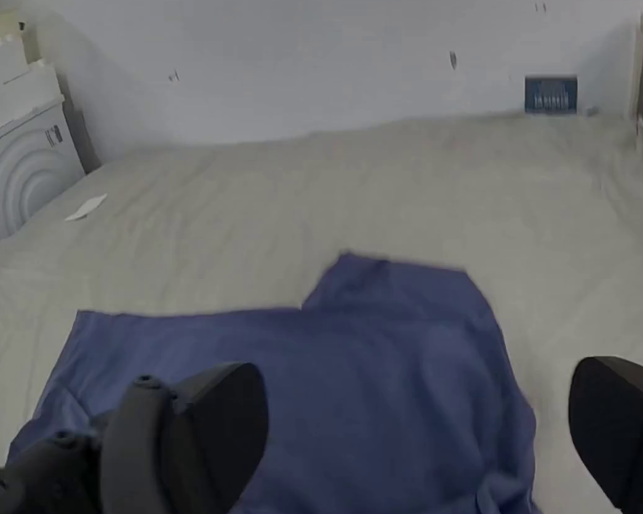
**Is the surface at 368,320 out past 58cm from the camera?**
No.

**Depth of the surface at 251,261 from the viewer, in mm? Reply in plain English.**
In camera coordinates, the surface at 251,261 has a depth of 511mm.

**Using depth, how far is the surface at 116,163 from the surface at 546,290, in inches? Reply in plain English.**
The distance of the surface at 116,163 from the surface at 546,290 is about 56.4in.

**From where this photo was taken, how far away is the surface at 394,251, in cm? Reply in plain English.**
Seen from the camera, the surface at 394,251 lies at a depth of 45.5cm.

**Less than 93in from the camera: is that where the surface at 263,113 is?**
Yes.

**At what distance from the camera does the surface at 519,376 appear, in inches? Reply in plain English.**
Measured from the camera, the surface at 519,376 is 10.6in away.

